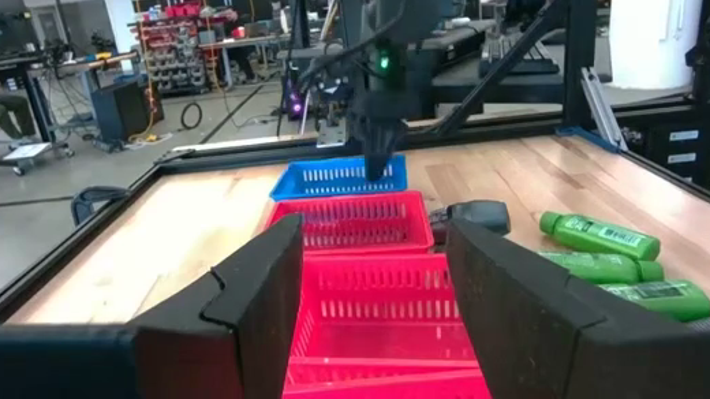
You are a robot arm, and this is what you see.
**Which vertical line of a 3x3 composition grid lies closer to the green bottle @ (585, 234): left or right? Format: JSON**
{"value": "right"}

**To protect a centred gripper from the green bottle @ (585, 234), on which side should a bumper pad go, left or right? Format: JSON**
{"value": "right"}

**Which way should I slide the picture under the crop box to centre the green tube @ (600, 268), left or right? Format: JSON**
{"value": "left"}

